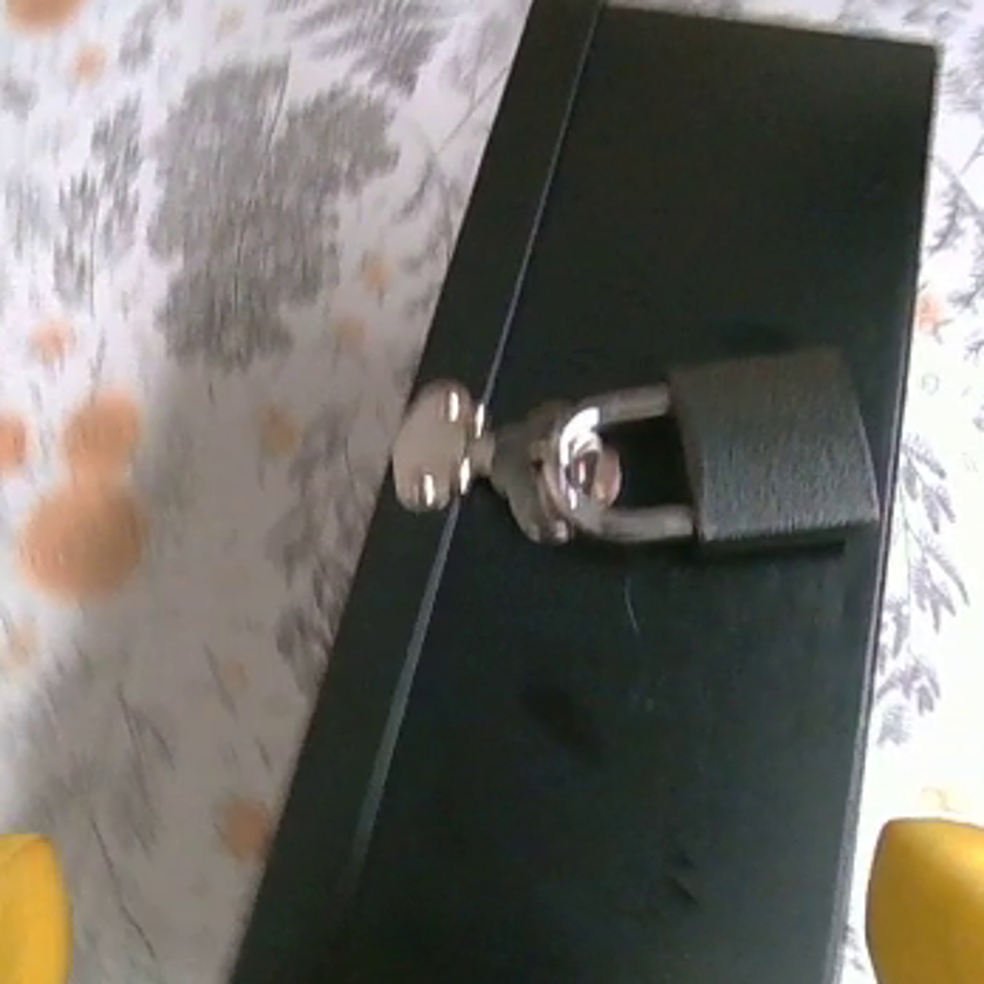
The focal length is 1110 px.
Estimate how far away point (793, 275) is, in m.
0.201
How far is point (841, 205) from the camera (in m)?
0.207
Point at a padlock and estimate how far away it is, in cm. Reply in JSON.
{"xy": [773, 453], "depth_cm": 17.5}
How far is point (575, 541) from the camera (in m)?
0.184
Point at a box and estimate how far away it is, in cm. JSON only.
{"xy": [663, 759], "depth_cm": 16.7}
